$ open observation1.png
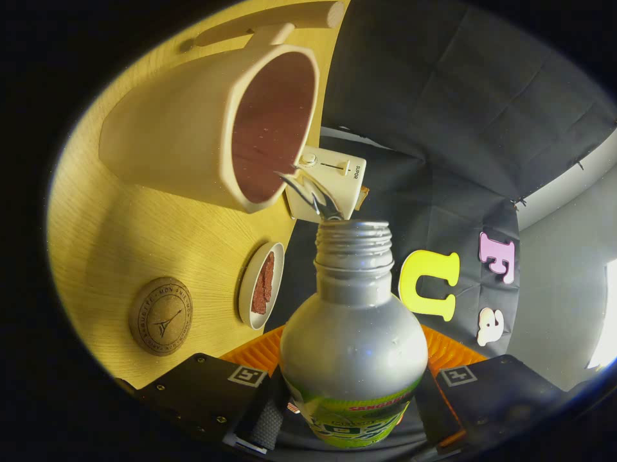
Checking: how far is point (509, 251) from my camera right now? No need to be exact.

32 inches

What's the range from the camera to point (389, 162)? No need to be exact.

35 inches

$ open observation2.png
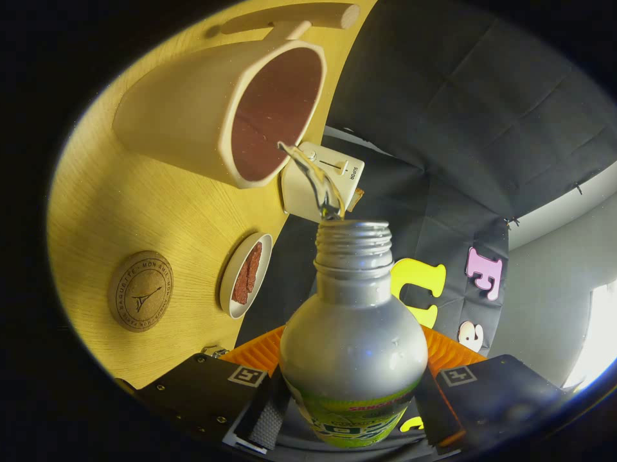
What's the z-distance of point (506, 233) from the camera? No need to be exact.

38 inches

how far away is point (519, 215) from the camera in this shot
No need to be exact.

37 inches

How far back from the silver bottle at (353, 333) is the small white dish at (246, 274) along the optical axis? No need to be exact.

12 inches

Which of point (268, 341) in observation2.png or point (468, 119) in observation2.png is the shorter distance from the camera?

point (268, 341) in observation2.png

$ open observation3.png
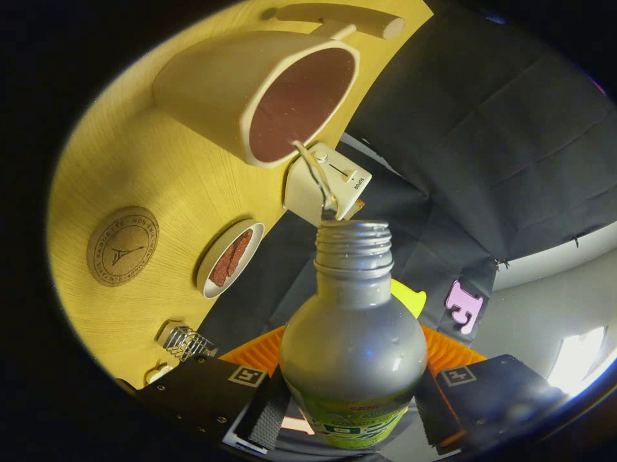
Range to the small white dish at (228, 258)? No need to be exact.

15 inches

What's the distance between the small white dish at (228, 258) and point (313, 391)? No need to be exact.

14 inches

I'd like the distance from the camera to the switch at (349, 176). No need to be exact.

16 inches

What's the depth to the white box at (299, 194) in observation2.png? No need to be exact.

16 inches

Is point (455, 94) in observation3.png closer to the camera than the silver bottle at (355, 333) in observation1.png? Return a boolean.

false

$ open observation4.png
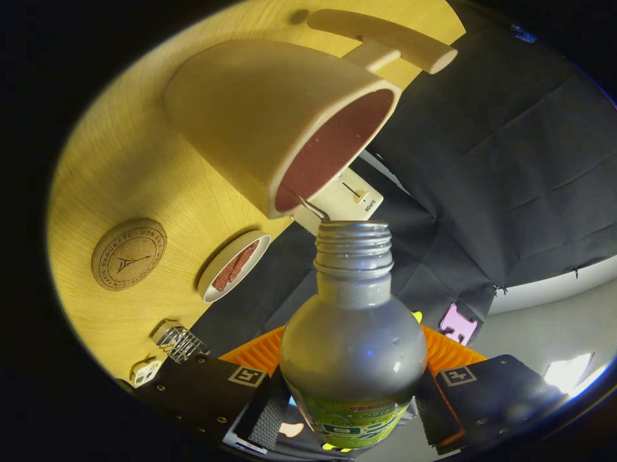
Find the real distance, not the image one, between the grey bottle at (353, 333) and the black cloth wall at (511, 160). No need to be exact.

40 inches

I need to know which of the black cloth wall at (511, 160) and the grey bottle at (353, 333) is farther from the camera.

the black cloth wall

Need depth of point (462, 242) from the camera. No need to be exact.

37 inches

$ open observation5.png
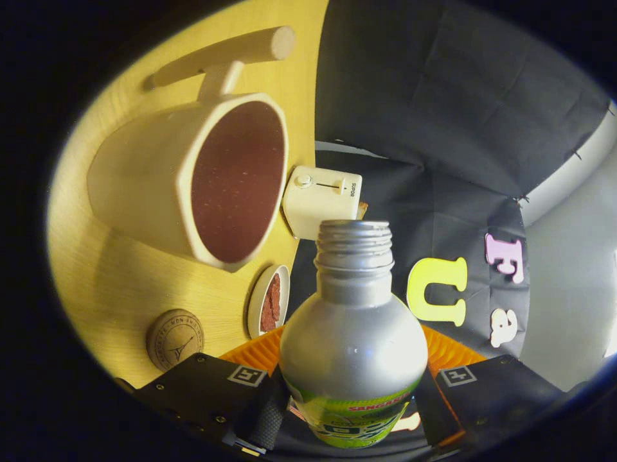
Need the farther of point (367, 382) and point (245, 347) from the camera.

point (245, 347)

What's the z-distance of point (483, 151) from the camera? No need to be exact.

29 inches

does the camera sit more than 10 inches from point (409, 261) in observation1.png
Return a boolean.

true

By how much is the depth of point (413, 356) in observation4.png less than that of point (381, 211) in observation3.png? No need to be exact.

32 inches

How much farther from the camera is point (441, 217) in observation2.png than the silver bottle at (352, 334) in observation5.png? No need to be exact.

32 inches

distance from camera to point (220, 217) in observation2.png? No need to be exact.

10 inches

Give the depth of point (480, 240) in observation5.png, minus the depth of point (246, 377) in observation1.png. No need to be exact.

28 inches

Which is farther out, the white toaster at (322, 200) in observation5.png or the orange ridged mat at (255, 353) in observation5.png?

the white toaster

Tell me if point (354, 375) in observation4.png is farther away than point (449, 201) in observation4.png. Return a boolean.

false

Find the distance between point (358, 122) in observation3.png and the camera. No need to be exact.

33 inches

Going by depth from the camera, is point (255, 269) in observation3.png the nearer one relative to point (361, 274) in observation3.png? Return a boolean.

false

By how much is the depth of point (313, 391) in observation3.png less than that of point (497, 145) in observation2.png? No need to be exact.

23 inches

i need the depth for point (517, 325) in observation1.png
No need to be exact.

46 inches

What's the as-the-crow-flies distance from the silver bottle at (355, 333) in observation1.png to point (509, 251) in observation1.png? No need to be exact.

54 inches

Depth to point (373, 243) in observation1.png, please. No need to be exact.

3 inches

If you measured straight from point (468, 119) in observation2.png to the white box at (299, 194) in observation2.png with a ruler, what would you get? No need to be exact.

35 inches

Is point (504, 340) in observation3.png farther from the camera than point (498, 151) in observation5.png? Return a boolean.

true

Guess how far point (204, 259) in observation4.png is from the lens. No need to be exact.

13 inches

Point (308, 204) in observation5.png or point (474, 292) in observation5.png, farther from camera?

point (474, 292) in observation5.png

